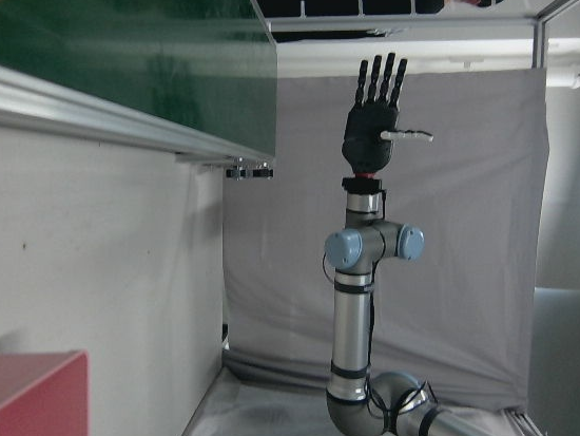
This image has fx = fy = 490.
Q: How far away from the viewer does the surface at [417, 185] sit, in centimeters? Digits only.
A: 146.2
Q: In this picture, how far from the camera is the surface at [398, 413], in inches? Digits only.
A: 42.4
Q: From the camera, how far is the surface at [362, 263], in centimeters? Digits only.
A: 100.3
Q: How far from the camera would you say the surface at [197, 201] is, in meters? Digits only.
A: 1.241
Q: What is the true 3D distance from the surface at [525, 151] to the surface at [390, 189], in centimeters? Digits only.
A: 39.3
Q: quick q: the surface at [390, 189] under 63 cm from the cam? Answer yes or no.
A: no
